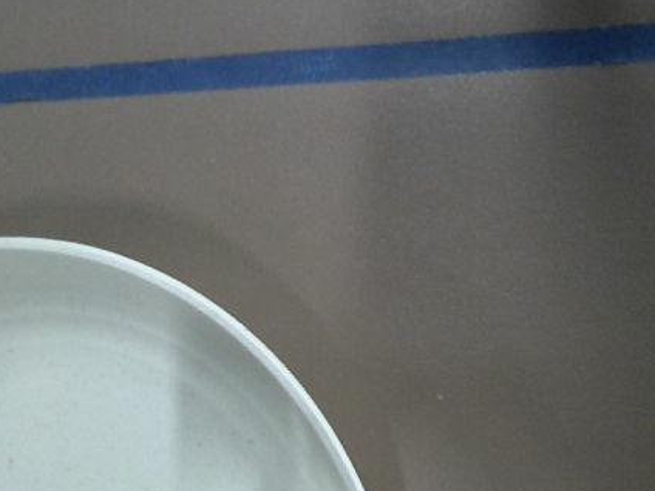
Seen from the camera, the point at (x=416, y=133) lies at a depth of 0.19 m.
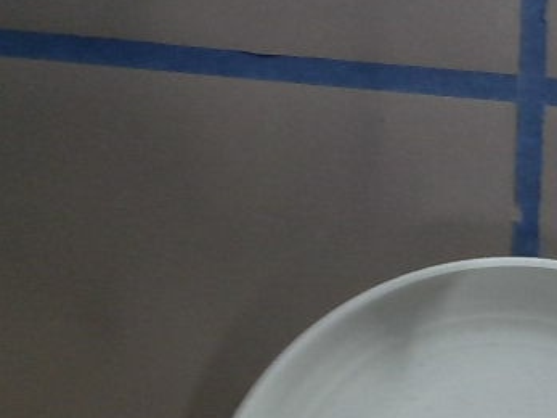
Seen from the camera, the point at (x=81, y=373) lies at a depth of 0.26 m.
